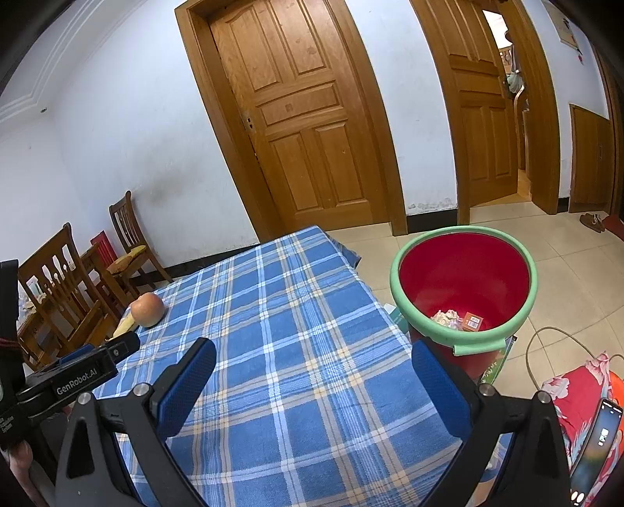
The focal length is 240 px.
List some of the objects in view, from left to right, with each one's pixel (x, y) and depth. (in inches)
wooden chair: [138, 252], 59.7 in
wooden door: [288, 66], 42.3 in
crumpled paper: [451, 319], 18.4 in
small orange box: [471, 322], 17.1 in

